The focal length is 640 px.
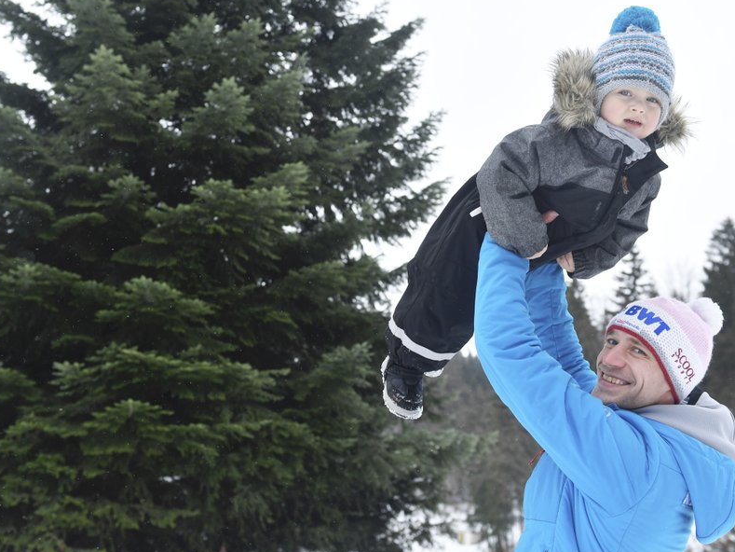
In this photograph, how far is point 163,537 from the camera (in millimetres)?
5720

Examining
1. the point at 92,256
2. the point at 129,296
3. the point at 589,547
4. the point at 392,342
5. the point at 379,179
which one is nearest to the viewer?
the point at 589,547

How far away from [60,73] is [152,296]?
3483 millimetres

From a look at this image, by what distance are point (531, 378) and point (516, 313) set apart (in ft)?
0.40

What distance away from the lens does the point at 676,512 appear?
1.26m

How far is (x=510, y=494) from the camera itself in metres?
28.3

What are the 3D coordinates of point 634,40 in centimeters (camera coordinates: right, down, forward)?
(63, -56, 151)

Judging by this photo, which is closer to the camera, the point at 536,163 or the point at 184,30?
the point at 536,163

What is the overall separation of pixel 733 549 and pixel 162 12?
57.0 ft

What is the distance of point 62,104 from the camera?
5.74 meters

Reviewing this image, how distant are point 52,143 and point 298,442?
11.5ft

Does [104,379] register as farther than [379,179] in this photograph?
No

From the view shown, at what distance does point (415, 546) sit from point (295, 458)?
253 centimetres

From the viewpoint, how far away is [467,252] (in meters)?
1.46

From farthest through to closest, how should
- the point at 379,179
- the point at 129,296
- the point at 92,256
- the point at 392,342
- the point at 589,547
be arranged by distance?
the point at 379,179 > the point at 92,256 > the point at 129,296 > the point at 392,342 > the point at 589,547

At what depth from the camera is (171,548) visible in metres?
5.68

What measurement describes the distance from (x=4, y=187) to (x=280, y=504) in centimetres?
378

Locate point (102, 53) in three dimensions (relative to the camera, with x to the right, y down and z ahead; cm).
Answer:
(-213, -179, 519)

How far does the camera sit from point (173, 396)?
5.42 m

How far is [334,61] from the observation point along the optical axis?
7.97 metres

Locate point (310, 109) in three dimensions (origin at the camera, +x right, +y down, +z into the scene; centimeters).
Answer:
(-67, -197, 760)

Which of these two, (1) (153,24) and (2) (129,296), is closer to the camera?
(2) (129,296)

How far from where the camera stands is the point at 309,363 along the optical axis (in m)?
6.50
